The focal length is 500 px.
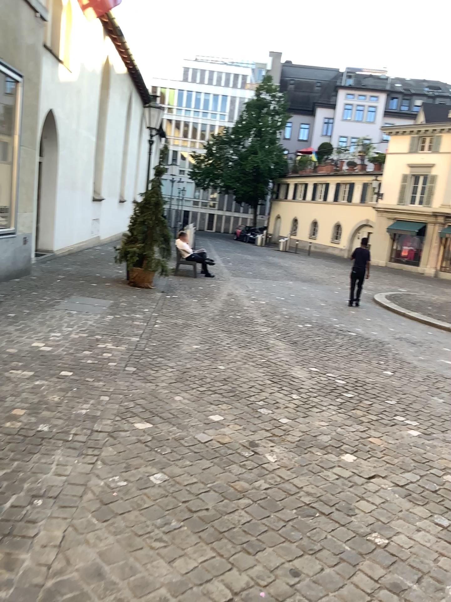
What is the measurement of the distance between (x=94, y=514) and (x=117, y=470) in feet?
1.53

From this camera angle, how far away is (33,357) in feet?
15.7

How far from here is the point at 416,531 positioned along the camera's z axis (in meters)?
2.52

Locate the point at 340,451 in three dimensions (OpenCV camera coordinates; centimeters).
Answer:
(79, 107, 342)

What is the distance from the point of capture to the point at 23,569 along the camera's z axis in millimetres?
1951

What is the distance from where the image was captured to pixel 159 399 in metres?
4.07

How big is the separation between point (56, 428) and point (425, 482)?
93.1 inches

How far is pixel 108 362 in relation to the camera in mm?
4926

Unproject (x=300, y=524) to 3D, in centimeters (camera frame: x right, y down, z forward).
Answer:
(38, 114, 248)

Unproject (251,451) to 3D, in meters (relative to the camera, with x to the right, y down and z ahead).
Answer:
(0.17, 1.03, 3.27)

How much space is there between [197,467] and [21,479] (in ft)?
3.17

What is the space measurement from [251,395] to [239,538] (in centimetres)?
216

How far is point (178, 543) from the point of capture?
220cm

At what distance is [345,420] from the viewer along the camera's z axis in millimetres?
4027

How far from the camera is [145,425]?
351 cm

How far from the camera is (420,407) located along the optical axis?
462cm
